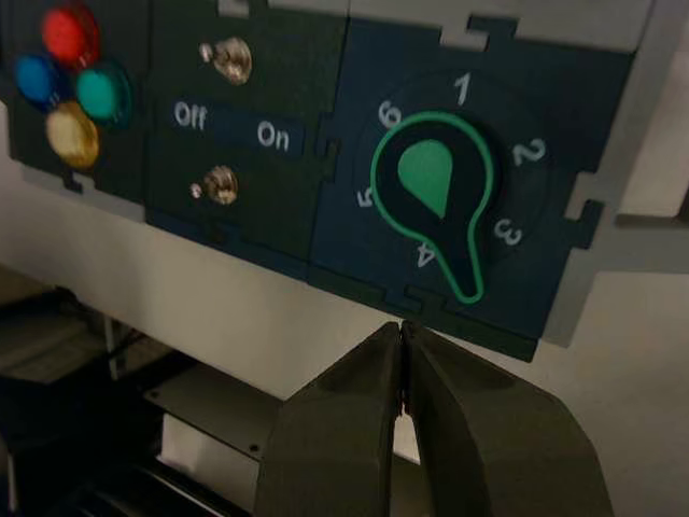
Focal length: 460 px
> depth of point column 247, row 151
0.205 m
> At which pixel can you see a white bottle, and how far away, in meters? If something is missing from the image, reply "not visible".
not visible
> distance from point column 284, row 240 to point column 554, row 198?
0.113 m
